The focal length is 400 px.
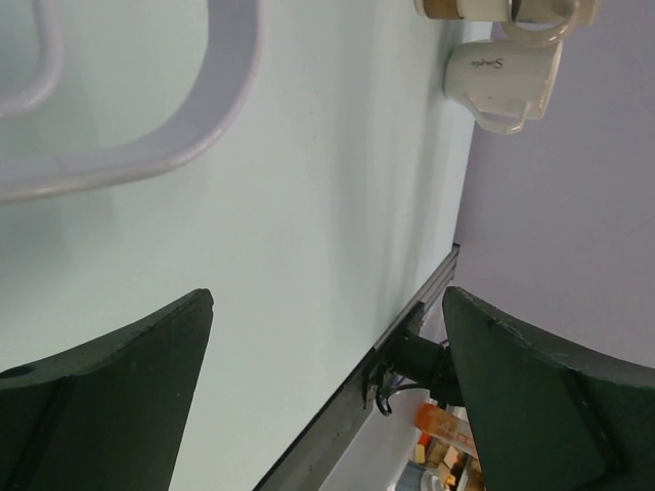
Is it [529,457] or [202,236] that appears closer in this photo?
[529,457]

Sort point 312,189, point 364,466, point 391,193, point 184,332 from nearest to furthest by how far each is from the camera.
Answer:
point 184,332 < point 312,189 < point 391,193 < point 364,466

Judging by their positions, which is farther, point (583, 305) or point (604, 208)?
point (583, 305)

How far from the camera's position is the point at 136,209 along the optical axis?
17.1 cm

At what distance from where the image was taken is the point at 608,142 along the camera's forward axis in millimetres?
619

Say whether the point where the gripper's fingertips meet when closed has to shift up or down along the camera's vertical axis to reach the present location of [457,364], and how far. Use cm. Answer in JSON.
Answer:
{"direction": "down", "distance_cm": 2.1}

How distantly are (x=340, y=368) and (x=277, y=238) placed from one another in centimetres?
22.0

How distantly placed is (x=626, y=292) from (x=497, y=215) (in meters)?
0.249

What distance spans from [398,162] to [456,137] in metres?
0.221

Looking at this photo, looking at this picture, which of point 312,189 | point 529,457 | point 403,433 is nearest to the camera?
point 529,457

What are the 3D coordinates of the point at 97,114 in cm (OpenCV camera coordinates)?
(-8.6, -5.0, 14.6)

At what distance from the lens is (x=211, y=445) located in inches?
10.50

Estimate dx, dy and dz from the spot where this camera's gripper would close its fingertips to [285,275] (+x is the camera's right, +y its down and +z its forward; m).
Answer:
(-0.031, 0.002, 0.138)

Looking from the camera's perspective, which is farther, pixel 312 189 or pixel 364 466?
pixel 364 466

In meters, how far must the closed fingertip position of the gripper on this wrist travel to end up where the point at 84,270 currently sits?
0.098

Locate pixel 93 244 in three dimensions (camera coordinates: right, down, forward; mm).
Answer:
(-95, -2, 159)

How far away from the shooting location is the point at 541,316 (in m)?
0.779

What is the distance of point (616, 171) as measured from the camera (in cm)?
62.7

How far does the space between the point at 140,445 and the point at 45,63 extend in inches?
4.78

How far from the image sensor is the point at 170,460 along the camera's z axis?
0.113m

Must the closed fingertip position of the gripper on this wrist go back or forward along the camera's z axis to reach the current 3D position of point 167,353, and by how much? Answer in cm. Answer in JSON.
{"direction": "back", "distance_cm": 3.9}

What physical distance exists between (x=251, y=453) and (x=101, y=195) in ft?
0.805

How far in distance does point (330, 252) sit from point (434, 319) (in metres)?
0.496

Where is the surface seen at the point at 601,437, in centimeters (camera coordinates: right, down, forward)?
(4.3, 3.0, 6.2)

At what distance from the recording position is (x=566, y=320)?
756 millimetres

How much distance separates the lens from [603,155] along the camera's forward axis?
2.063 feet

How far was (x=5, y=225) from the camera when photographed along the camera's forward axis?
13.1 centimetres
